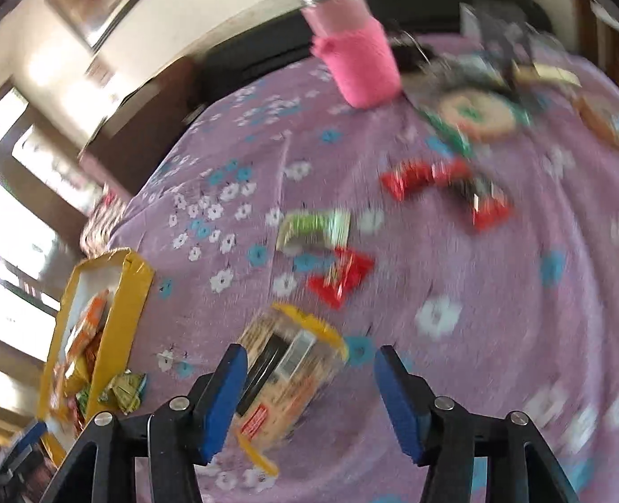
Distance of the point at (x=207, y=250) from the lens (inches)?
Approximately 10.6 in.
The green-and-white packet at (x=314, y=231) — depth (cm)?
Approximately 20.3 cm.
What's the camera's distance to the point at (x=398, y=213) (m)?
Approximately 0.194 m.
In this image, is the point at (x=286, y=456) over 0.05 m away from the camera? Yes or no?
Yes.
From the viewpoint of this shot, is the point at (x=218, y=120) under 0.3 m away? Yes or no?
No.
